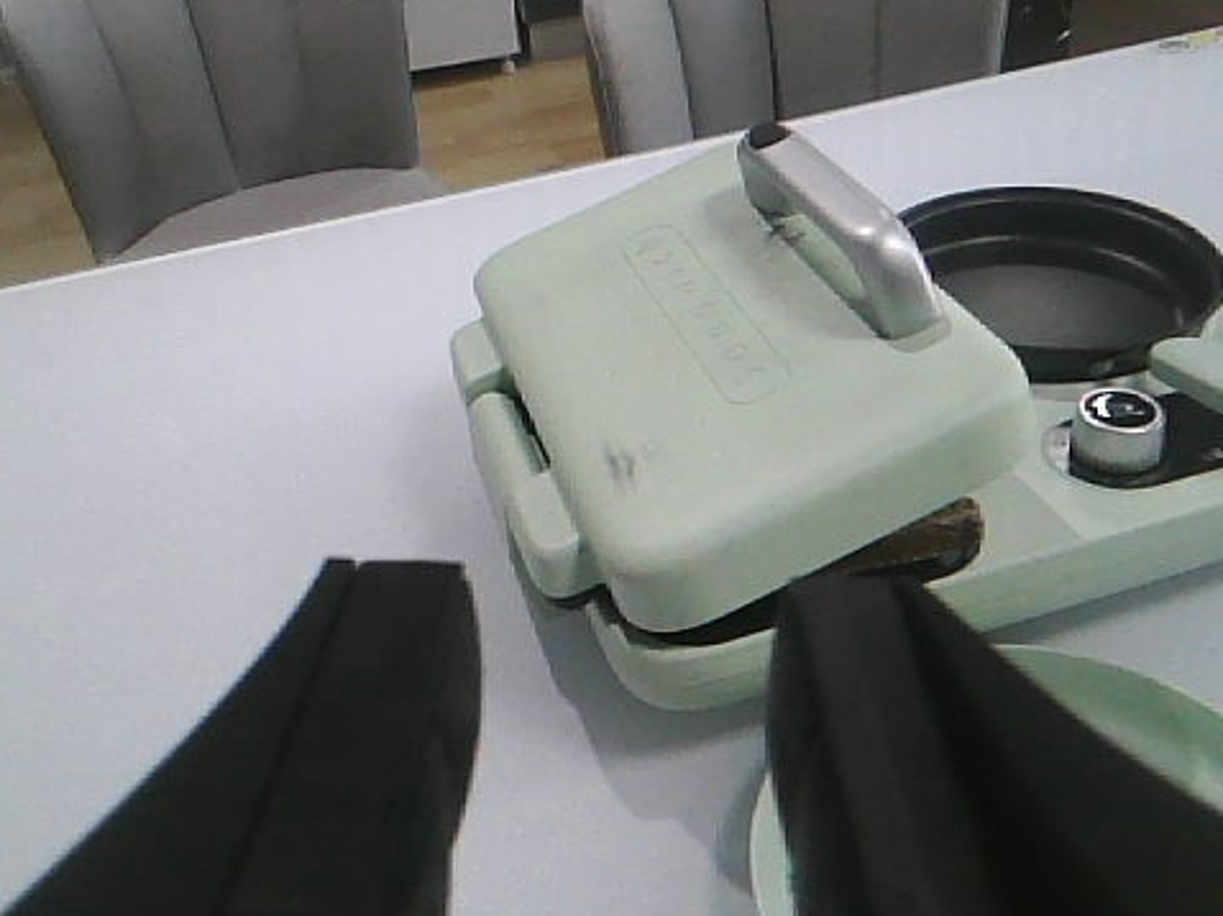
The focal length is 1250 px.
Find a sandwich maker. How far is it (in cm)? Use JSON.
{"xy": [743, 379], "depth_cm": 46.7}
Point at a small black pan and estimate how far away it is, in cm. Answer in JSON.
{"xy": [1083, 277], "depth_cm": 63.3}
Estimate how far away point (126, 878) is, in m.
0.07
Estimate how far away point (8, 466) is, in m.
0.67
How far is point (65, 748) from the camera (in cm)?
49.8
